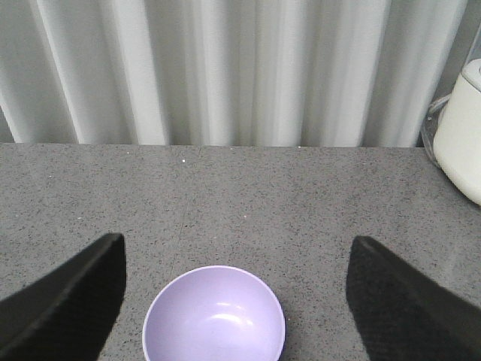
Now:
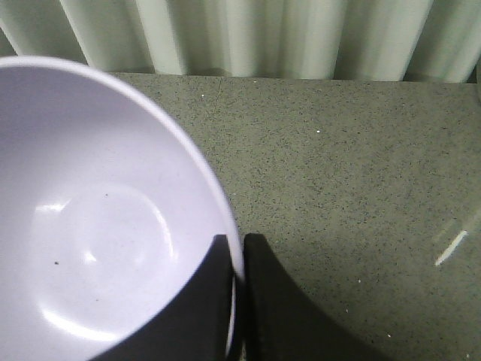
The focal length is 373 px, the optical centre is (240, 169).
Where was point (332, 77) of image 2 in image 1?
[299, 144]
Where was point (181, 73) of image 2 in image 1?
[164, 142]
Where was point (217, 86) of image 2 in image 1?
[197, 153]
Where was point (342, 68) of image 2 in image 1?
[306, 140]
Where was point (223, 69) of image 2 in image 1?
[202, 139]
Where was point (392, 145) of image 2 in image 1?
[359, 194]
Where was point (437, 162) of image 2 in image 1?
[400, 206]
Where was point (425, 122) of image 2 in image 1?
[385, 176]
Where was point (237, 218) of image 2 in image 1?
[218, 258]
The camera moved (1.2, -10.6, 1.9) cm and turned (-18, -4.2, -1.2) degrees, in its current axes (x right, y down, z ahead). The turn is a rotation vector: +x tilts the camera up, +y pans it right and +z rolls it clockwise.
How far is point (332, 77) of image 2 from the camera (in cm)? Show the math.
In image 1: (299, 144)
Lens distortion: small
Without the rotation = (299, 144) rotated by (18, 4.2, 1.2) degrees = (335, 20)
Shift in y = 20 - 77 = -57 px
Pixels from centre = 20 - 169 = -149 px
Depth = (focal length * move down - pixels from centre * move ahead) / shift = (373 * (-10.6) - (-149) * 1.9) / (-57) = (-3953.8 - (-283.1)) / (-57) = -3670.7 / (-57) = 64.4 cm
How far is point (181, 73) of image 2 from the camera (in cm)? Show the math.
In image 1: (164, 142)
Lens distortion: small
Without the rotation = (164, 142) rotated by (18, 4.2, 1.2) degrees = (190, 17)
Shift in y = 17 - 73 = -56 px
Pixels from centre = 17 - 169 = -152 px
Depth = (focal length * move down - pixels from centre * move ahead) / shift = (373 * (-10.6) - (-152) * 1.9) / (-56) = (-3953.8 - (-288.8)) / (-56) = -3665 / (-56) = 65.4 cm
